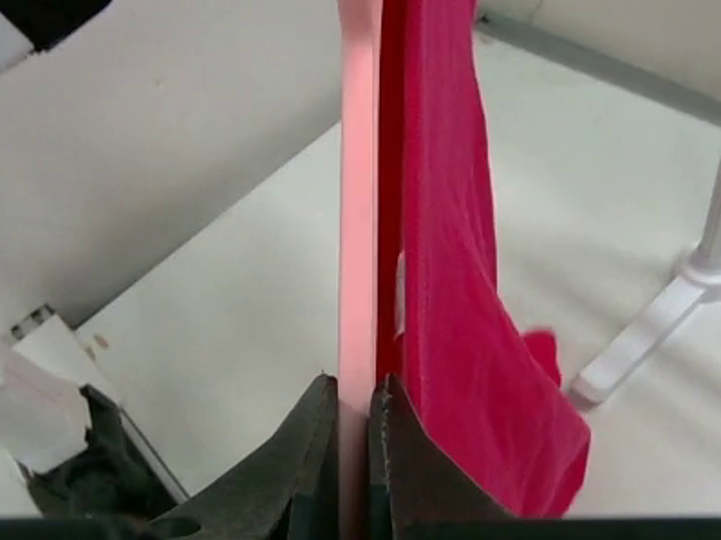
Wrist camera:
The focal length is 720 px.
Measured in 3D, the distance from point [430, 531] to point [647, 383] is 66.8 cm.
In this image, point [85, 165] is behind point [647, 383] by roughly 21.8 cm.
Point [430, 531] and point [676, 259] differ in depth, and the closer of them is point [430, 531].
The Euclidean distance from point [85, 165] to point [244, 148] measures 21.3 cm.
Point [244, 148] lies at roughly 98.3 cm from the camera.
